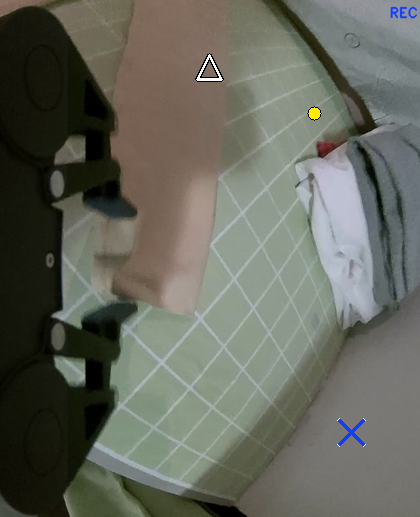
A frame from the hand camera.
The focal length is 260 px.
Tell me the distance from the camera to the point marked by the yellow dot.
34.0cm
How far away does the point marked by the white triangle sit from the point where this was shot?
21.8cm
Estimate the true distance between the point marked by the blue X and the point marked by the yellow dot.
45.4cm
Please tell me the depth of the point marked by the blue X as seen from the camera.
23.4cm
